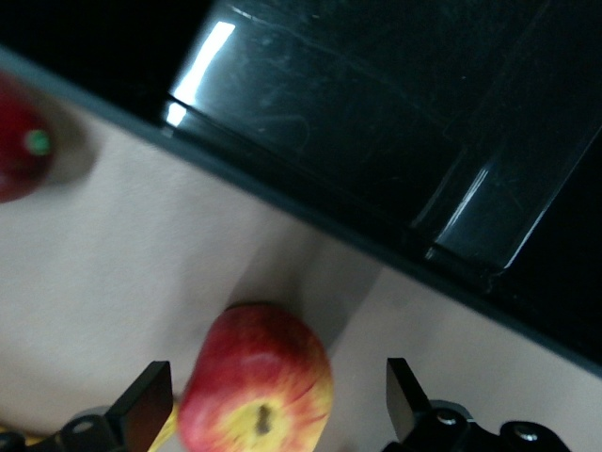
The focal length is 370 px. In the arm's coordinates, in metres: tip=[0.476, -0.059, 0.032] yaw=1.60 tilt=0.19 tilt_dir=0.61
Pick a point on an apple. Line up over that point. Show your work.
Apple: at (257, 381)
Spot straight below the gripper: (281, 368)
Error right in the image: about -0.010 m
Error up in the image: about 0.008 m (measured parallel to the ground, though from here the point appears below the landing spot)
Image right, in the arm's axes = (cos(yaw), sin(yaw)) = (cos(1.60), sin(1.60)) = (-0.029, 1.000)
Image up, in the arm's axes = (-sin(yaw), cos(yaw)) = (-1.000, -0.029)
Move = error right * image right + error up * image up = -0.010 * (-0.029, 1.000) + 0.008 * (-1.000, -0.029) = (-0.008, -0.010) m
Target = tip + move = (0.476, -0.059) + (-0.008, -0.010) = (0.468, -0.069) m
Distance to move = sqrt((-0.008)^2 + (-0.010)^2) = 0.013 m
Lined up before moving (within 0.02 m)? 0.013 < 0.02, so yes
